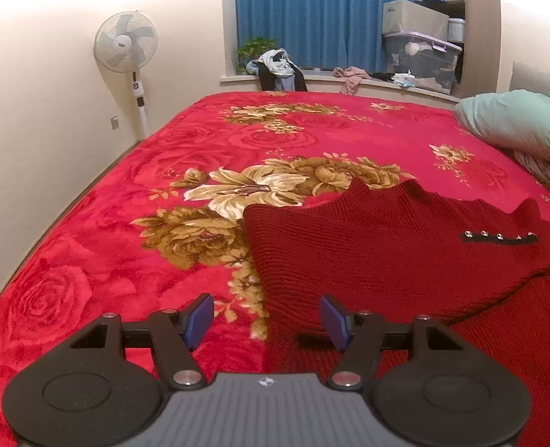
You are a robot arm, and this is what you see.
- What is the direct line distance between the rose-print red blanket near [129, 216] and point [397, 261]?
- 39.5 cm
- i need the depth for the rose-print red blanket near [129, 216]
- 39.5 cm
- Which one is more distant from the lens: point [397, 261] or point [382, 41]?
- Point [382, 41]
